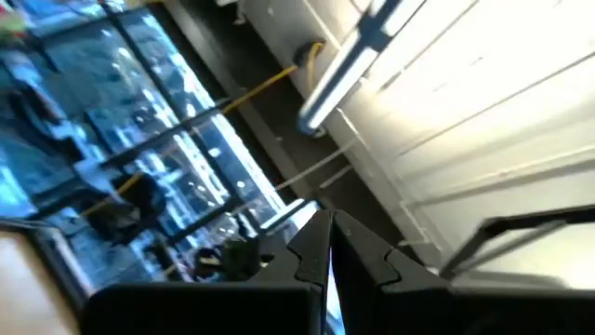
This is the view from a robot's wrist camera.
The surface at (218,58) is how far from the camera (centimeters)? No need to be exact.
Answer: 295 cm
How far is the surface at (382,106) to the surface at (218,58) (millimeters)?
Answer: 1692 mm
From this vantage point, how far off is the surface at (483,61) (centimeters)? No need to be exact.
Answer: 162 cm
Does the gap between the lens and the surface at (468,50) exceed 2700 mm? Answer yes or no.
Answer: no
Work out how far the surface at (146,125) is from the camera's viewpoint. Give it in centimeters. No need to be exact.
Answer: 276 cm
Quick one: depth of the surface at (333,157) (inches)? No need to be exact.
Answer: 116 in
